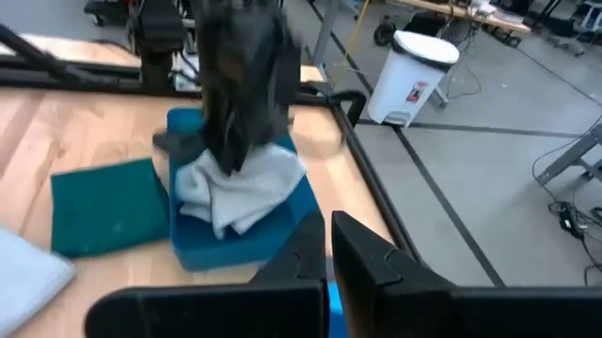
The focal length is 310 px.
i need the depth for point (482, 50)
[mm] 4254 mm.
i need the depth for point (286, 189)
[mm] 412 mm.
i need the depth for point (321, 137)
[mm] 627 mm.
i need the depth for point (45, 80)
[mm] 517 mm.
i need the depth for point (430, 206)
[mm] 1808 mm.
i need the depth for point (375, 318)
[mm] 63 mm.
